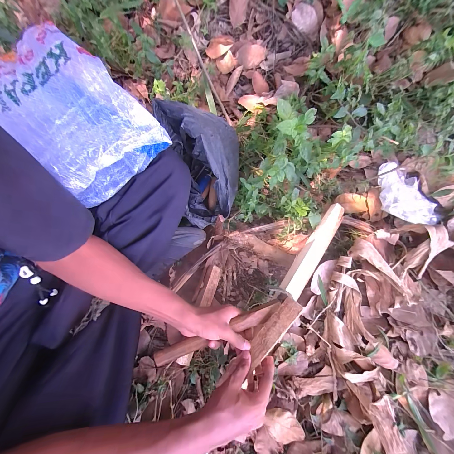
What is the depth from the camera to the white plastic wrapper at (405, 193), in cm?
56.0
